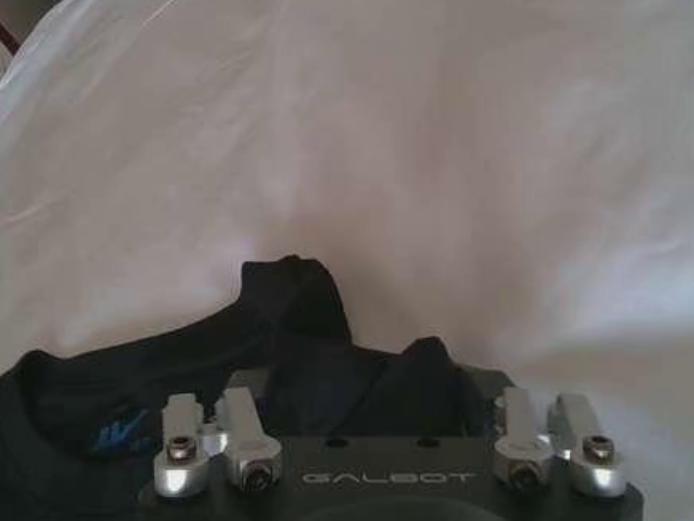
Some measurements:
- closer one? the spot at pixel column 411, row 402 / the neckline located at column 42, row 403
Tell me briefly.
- I'd say the spot at pixel column 411, row 402.
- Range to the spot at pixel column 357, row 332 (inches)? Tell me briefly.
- Roughly 9.8 inches.
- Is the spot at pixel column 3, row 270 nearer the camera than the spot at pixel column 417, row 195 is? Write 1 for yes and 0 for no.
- 0
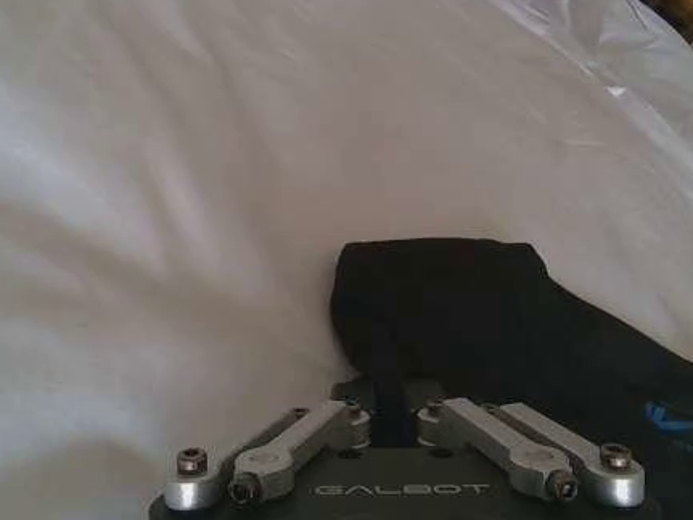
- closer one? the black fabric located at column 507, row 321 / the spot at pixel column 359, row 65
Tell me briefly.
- I'd say the black fabric located at column 507, row 321.
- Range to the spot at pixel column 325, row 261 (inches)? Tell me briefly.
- Roughly 9.1 inches.
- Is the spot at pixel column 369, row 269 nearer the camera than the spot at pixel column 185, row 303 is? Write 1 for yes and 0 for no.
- 0
